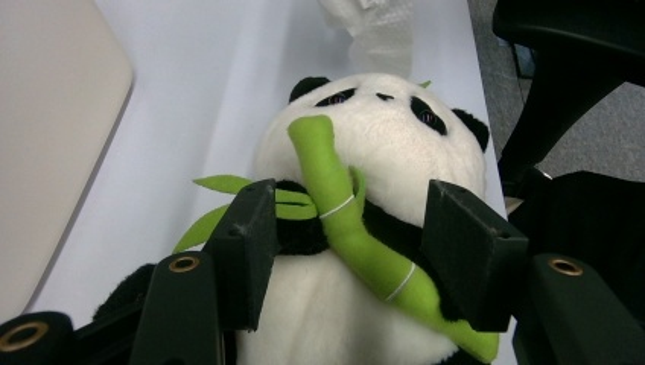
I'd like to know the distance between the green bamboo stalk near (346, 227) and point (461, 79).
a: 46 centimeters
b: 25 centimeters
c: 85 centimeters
b
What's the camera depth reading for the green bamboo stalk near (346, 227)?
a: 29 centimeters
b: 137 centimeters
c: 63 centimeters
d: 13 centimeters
d
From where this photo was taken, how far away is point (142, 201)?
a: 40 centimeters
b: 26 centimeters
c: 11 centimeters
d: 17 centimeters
b
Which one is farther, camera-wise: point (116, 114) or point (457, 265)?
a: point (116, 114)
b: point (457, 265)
a
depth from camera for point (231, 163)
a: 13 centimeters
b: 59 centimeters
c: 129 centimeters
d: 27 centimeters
d
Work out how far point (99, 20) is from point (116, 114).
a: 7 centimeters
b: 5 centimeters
a
